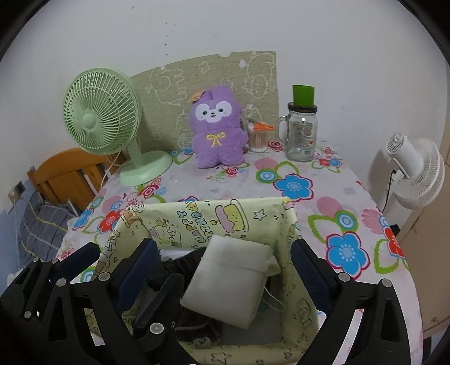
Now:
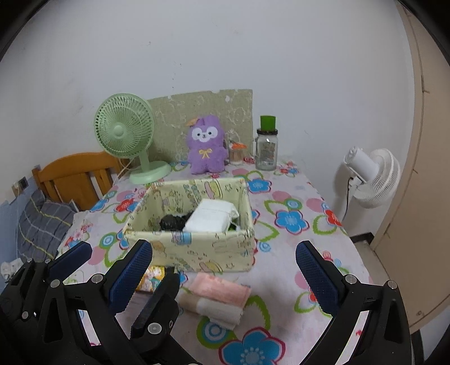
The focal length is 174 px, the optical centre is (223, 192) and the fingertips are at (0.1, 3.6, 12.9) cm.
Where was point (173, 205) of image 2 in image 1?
[166, 238]
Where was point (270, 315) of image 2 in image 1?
out of view
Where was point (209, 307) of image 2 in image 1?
out of view
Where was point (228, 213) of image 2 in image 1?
[261, 273]
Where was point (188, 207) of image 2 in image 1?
[190, 242]
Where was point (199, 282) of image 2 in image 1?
out of view
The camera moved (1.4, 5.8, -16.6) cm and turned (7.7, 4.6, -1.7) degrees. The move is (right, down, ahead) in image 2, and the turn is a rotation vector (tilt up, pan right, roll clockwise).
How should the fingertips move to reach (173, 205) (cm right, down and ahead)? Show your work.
In image 1: (166, 238)
Lens distortion: small
With the camera's turn undone = (166, 238) rotated by (-7.7, -4.6, 1.7) degrees = (145, 264)
Parallax in y = 264 - 205 = 59 px
Pixels from centre = 264 - 192 = 72 px
Depth = (focal length × move down - pixels from centre × move ahead) / parallax = (174 × 5.8 - 72 × (-16.6)) / 59 = (1009.2 - (-1195.2)) / 59 = 2204.4 / 59 = 37.4 cm
Right of the camera ≈ -11.1 cm
Down from the camera ≈ 2.9 cm
From the fingertips = (right, down, depth) - fingertips = (-11.1, 2.9, 37.4) - (0.1, 3.6, 12.9) = (-11.2, -0.7, 24.5) cm
Between the fingers? no
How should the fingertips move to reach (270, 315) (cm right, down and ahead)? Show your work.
In image 1: out of view, so can't triangulate
Depth ≈ 19.5 cm
Right of the camera ≈ 6.7 cm
Down from the camera ≈ 17.6 cm
From the fingertips = (right, down, depth) - fingertips = (6.7, 17.6, 19.5) - (0.1, 3.6, 12.9) = (6.6, 14.0, 6.6) cm
Between the fingers? no
